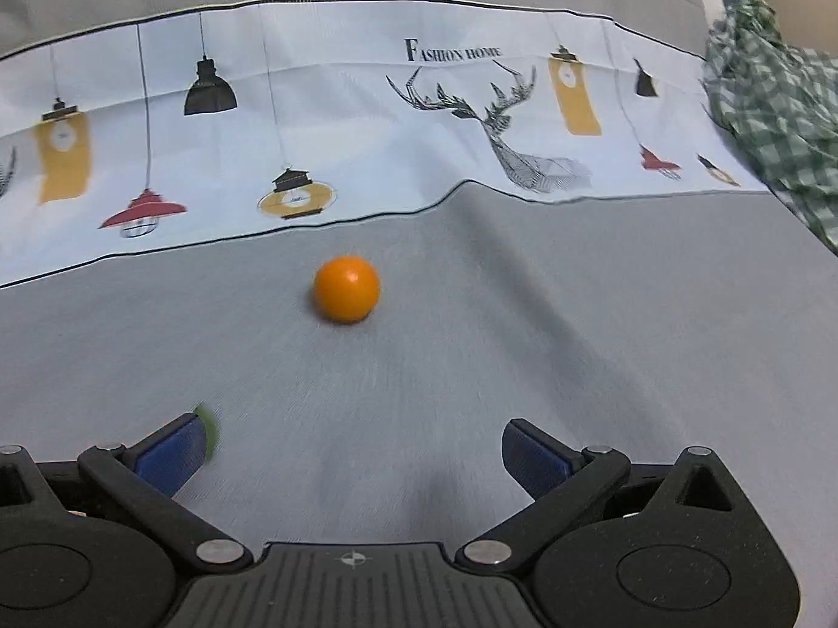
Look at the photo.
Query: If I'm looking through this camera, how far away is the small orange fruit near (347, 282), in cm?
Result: Roughly 26 centimeters
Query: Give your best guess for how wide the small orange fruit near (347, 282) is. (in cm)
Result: Roughly 4 centimeters
